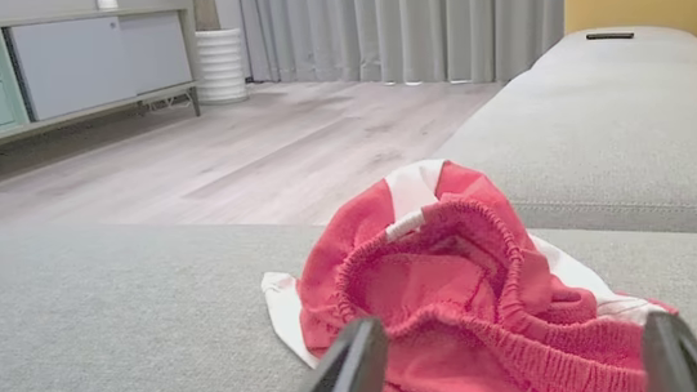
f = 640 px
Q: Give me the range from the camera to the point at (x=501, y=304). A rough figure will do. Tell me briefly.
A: The camera is separated from the point at (x=501, y=304) by 27 cm.
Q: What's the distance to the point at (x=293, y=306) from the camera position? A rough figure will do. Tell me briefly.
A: The point at (x=293, y=306) is at a depth of 39 cm.
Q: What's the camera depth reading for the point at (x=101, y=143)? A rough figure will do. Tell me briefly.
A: The camera is separated from the point at (x=101, y=143) by 297 cm.
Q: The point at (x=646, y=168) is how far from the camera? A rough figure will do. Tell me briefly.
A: The camera sees the point at (x=646, y=168) at a depth of 70 cm.
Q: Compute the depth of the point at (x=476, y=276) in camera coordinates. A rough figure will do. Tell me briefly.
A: The distance from the camera to the point at (x=476, y=276) is 29 cm.
